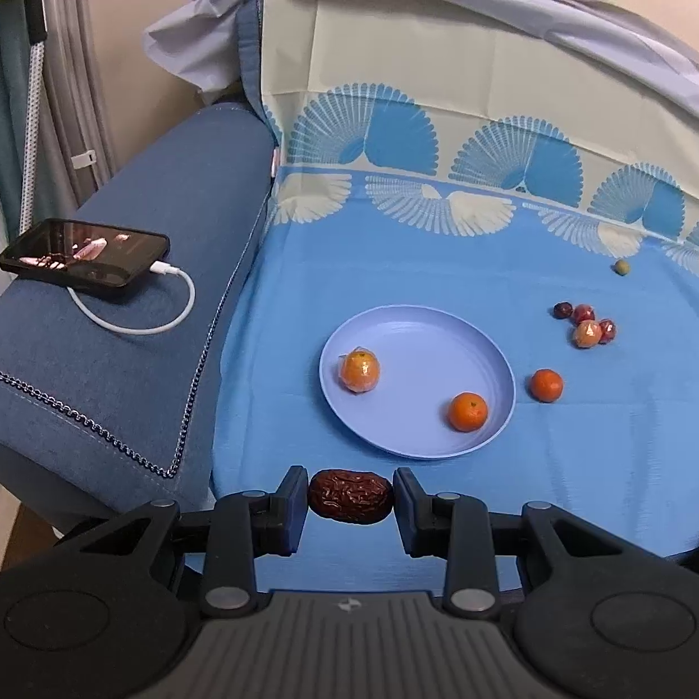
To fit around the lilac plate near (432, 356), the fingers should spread 20 cm.
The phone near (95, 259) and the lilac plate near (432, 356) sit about 35 cm from each other.
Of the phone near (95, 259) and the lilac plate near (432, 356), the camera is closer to the phone.
